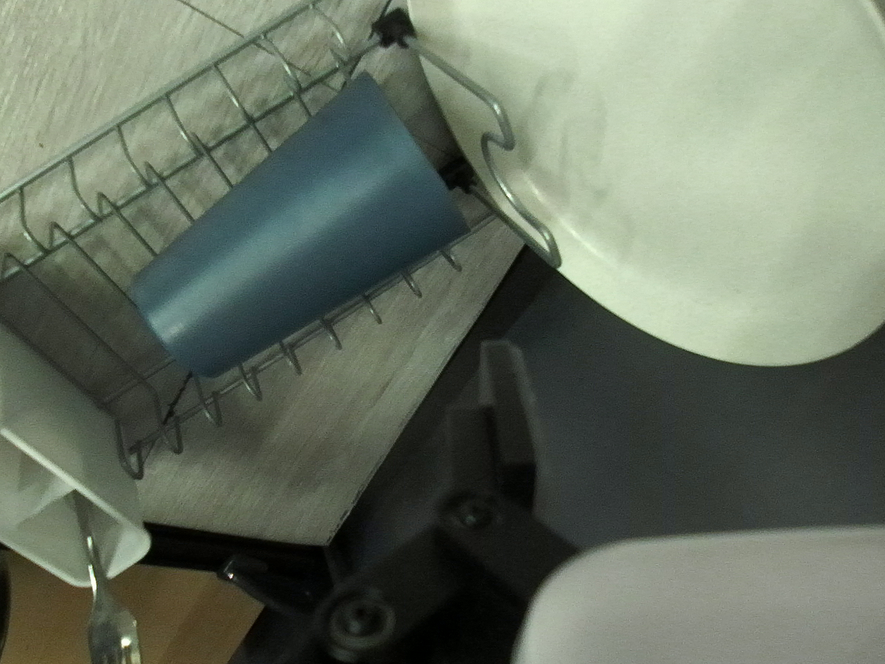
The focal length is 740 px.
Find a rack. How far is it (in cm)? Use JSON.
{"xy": [168, 157], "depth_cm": 36.7}
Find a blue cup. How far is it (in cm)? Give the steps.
Position in the image: (337, 211)
Edges: (151, 328), (419, 149)
Span in the image = √((419 - 151)² + (328 - 149)²) = 322 px
Physical span ≈ 14.4 cm
Distance = focal length × physical span / span in the image = 740 × 14.4 / 322 = 33.1 cm
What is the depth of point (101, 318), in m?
0.398
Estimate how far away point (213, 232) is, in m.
0.329
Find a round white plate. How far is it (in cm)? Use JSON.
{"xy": [719, 163], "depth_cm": 30.4}
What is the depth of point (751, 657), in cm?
7.1
